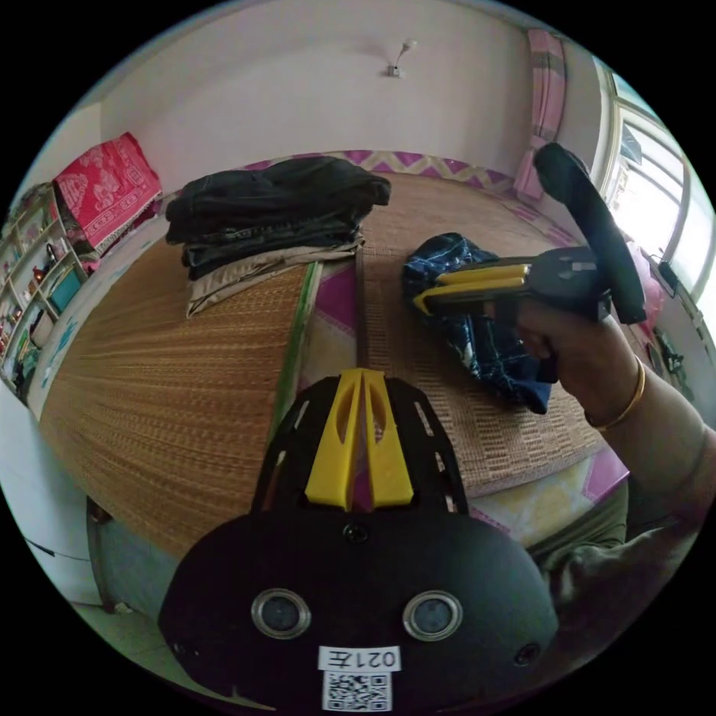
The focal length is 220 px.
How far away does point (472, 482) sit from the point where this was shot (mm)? Its depth is about 219 millimeters.
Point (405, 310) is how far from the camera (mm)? It's about 389 millimeters away.
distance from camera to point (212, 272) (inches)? Maybe 15.0 inches.
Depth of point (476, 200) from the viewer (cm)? The depth is 105.3 centimeters.
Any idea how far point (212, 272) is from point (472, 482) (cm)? Roughly 58.5 centimeters in a straight line.
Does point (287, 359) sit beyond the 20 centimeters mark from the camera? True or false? True
